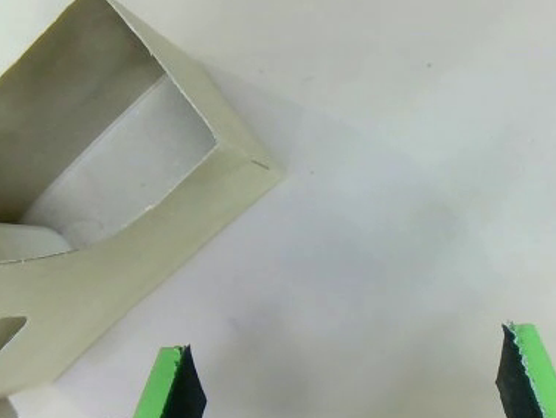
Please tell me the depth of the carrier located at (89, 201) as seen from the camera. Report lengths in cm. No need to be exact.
28 cm
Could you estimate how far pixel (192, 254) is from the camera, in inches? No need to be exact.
10 in
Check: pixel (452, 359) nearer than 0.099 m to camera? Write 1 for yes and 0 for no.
0
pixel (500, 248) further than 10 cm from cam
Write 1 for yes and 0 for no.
1
